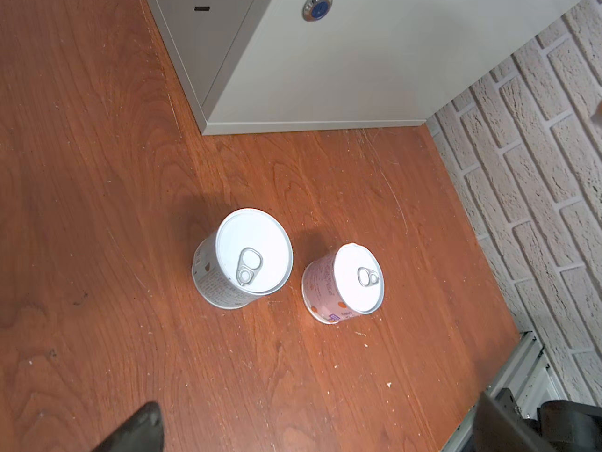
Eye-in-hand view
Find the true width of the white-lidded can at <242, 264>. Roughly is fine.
9 cm
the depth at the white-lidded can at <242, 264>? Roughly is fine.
27 cm
